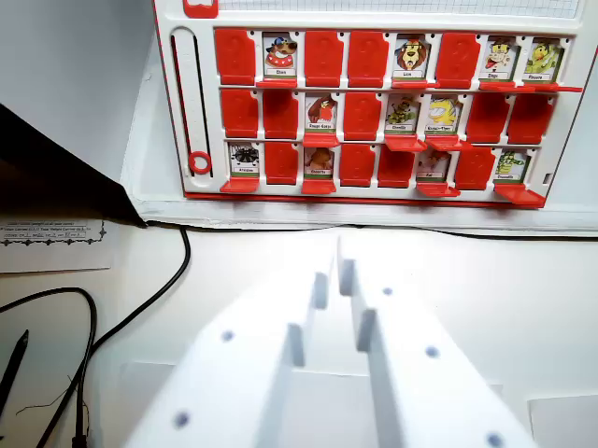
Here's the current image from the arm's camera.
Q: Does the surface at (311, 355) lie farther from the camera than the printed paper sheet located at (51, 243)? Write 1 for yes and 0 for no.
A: 0
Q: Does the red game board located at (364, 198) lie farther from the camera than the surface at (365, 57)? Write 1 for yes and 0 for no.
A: 1
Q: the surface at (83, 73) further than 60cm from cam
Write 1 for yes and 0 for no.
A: 0
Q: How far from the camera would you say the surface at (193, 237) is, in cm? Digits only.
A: 29.8
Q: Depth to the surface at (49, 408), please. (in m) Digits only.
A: 0.242
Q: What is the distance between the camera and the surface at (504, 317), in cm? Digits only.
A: 26.4
